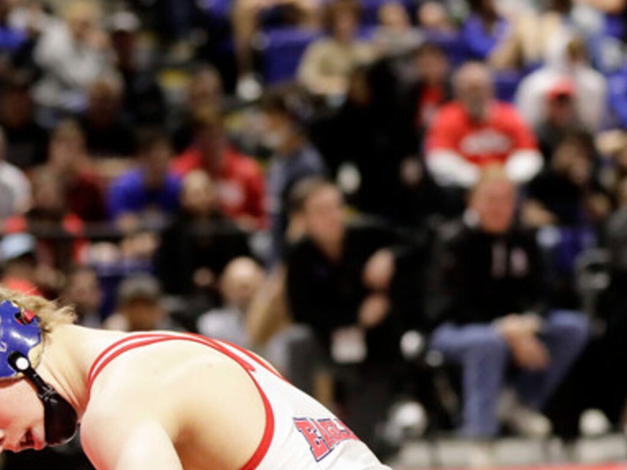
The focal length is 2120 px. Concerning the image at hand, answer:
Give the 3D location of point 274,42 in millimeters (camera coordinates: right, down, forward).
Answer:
(-266, -1300, 14358)

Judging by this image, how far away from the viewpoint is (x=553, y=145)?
42.1ft

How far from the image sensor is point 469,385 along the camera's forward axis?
10.5 metres

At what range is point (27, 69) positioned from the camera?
13.3 m

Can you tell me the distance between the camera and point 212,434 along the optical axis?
384 centimetres

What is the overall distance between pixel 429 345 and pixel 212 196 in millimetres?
1577

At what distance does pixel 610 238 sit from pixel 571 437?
104 cm

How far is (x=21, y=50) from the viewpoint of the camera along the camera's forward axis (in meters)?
13.5

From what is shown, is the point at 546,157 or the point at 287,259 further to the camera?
the point at 546,157

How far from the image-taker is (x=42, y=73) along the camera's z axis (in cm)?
1360

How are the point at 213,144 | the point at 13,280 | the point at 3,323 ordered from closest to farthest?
the point at 3,323 → the point at 13,280 → the point at 213,144

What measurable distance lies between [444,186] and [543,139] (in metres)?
1.36

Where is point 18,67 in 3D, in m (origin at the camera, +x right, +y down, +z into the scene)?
(-1.86, -1.06, 13.33)

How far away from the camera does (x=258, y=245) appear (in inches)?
444

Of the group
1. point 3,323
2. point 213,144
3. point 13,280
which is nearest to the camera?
point 3,323

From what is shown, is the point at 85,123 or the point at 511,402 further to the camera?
the point at 85,123

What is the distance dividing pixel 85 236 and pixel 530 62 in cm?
464

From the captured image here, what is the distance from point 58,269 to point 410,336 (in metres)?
1.83

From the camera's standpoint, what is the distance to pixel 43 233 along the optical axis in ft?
35.3

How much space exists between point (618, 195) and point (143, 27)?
4196mm

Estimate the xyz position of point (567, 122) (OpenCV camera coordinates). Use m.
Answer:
(1.54, -0.68, 12.97)

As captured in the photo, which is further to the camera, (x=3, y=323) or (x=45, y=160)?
(x=45, y=160)

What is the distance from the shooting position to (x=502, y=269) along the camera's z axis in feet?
34.8
